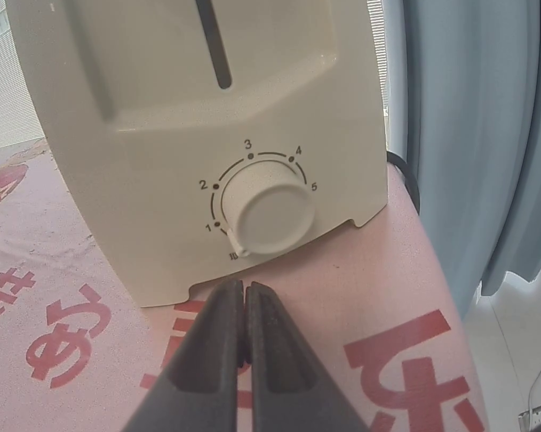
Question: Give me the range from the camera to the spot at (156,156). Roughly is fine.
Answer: 8cm

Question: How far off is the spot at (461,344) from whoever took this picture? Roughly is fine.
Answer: 8cm

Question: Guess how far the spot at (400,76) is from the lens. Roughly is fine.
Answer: 43cm

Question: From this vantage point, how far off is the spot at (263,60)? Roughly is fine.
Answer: 8cm

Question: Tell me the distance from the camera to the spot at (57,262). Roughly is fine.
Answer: 15cm

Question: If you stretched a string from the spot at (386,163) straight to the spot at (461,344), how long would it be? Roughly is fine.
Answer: 8cm

